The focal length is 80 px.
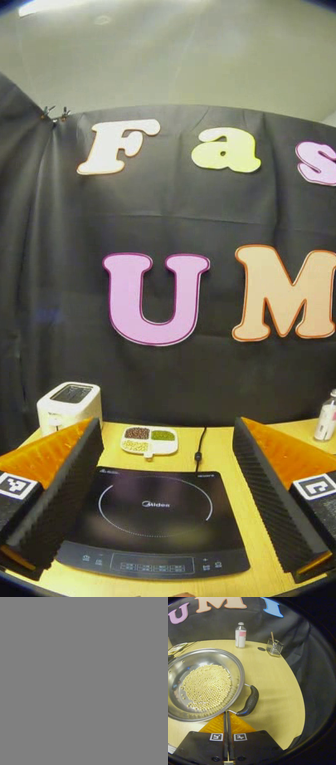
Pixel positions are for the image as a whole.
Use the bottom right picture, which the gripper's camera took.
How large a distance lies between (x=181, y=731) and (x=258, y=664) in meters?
0.410

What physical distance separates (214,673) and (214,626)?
50.1cm

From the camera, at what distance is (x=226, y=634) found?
1.521 feet

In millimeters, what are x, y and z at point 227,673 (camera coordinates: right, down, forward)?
(-76, -28, 230)

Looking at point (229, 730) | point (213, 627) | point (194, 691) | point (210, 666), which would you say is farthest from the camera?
point (213, 627)

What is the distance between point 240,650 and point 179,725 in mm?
489

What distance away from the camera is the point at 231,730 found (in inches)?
2.95

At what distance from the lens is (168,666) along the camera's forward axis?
0.429 feet

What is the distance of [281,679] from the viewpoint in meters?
0.314

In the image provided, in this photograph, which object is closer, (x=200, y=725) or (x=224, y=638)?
(x=200, y=725)

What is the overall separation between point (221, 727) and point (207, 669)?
22.5cm

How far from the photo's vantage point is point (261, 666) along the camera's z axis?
0.338 m

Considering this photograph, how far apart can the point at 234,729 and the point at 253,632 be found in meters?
0.640

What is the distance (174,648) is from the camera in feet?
0.998

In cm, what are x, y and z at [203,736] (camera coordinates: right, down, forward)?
(-4.1, 6.4, 4.4)

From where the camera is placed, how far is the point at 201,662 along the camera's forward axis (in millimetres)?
229

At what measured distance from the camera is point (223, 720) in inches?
3.74

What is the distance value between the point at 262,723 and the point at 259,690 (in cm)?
11.9

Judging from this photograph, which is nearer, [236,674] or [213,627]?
[236,674]

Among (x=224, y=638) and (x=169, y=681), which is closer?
(x=169, y=681)

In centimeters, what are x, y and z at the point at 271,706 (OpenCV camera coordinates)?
(6.7, 8.7, 21.8)

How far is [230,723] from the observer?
92mm

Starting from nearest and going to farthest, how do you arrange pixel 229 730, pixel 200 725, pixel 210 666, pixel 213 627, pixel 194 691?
pixel 229 730 → pixel 200 725 → pixel 194 691 → pixel 210 666 → pixel 213 627
